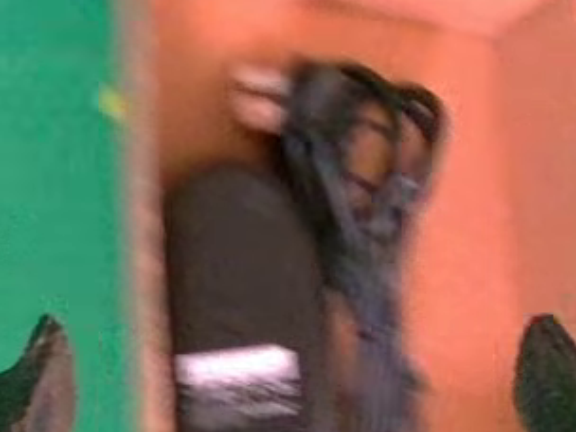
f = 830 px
By my estimate, the brown cardboard box located at (x=550, y=216) is 13.7 in from the camera.
Comparing pixel (x=343, y=393) with pixel (x=16, y=389), the nearer to the camera is pixel (x=16, y=389).
The brown cardboard box located at (x=550, y=216) and the black mouse located at (x=243, y=323) are 5.9 in apart.
By my estimate, the black mouse located at (x=243, y=323) is 10.5 in from the camera.
